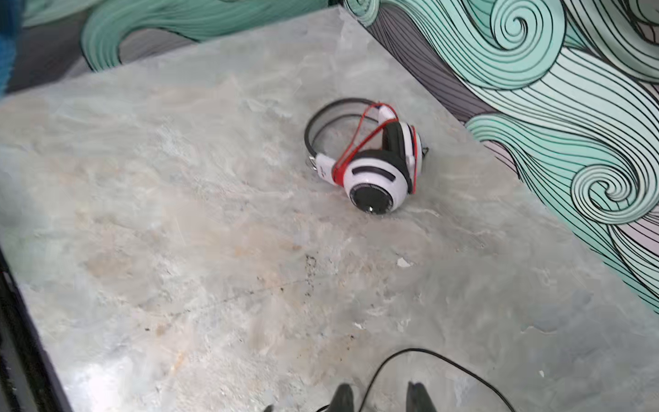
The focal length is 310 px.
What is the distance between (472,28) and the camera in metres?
0.56

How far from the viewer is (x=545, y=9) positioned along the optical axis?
1.461ft

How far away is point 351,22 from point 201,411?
2.516ft

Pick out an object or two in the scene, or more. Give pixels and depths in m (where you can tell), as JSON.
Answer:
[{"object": "black cable", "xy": [497, 394]}, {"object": "back wall", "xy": [449, 30], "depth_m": 0.595}]

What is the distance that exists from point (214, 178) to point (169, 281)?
0.518ft

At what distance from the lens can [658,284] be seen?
17.29 inches

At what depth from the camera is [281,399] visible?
369 millimetres

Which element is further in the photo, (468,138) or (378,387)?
(468,138)

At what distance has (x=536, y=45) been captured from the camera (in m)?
0.47

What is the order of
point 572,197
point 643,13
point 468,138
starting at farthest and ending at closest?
1. point 468,138
2. point 572,197
3. point 643,13

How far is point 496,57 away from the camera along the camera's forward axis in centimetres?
53.8

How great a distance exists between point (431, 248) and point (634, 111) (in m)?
0.35

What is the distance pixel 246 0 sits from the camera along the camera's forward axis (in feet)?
2.34

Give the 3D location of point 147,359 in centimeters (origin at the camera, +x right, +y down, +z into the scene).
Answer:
(-20.5, 16.7, 38.7)

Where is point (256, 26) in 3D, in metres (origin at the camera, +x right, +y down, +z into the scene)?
(-0.157, -0.383, 0.764)

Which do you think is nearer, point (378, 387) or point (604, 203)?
point (378, 387)

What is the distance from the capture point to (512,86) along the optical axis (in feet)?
1.74

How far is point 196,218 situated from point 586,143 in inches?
24.66
